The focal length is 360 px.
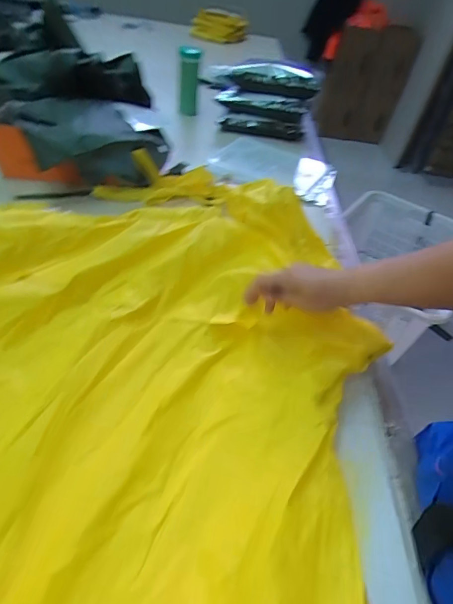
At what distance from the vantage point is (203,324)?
1.780 ft

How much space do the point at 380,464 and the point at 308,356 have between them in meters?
0.155

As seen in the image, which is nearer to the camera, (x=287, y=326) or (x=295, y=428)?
(x=295, y=428)

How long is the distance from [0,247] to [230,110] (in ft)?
2.858

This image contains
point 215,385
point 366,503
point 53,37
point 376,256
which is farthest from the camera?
point 376,256

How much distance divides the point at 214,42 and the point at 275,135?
64.93 inches

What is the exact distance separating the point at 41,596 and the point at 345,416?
0.372 meters

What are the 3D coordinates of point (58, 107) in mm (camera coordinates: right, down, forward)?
(-372, -433, 806)

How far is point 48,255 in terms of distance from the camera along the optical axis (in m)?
0.563

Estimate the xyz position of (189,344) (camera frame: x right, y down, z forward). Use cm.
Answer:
(-5.3, 6.1, 51.9)

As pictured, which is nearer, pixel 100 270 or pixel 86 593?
pixel 86 593

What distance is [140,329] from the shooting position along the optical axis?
1.707 ft

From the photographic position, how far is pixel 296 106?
113.6 centimetres

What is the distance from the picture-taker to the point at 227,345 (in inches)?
20.45

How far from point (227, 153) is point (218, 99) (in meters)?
0.207

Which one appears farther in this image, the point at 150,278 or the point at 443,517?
the point at 150,278

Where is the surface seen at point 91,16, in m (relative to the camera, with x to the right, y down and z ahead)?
(-0.795, -1.682, 2.140)

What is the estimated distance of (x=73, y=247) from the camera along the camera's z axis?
1.888 ft

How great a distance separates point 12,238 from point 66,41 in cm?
65.5

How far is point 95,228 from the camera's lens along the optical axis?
2.001ft

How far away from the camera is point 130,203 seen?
2.659 feet

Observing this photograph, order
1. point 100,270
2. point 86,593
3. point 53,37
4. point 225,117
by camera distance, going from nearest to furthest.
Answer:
point 86,593, point 100,270, point 53,37, point 225,117

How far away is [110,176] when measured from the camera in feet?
2.669
